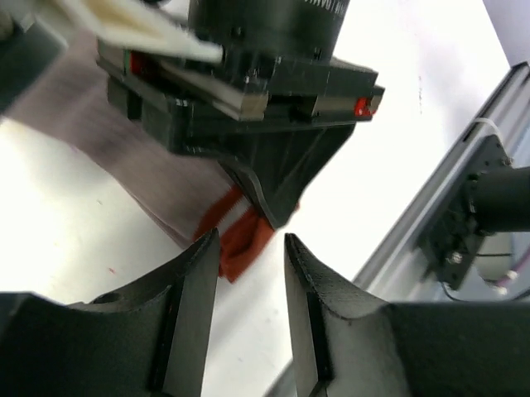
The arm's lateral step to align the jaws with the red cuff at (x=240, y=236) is 0.008 metres left.
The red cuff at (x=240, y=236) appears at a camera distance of 0.193 metres.
